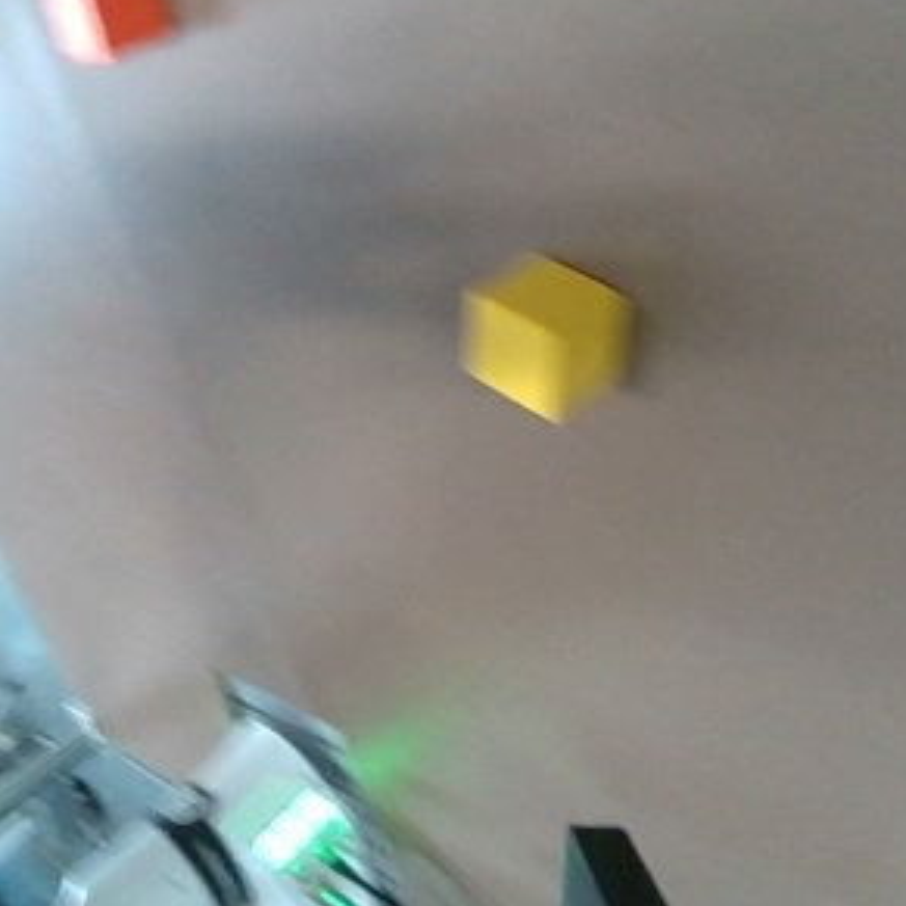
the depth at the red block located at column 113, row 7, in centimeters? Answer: 70.7
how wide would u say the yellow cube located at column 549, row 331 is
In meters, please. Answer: 0.083
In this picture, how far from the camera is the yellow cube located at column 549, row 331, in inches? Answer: 20.8
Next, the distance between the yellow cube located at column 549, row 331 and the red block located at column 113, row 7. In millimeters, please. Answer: 348
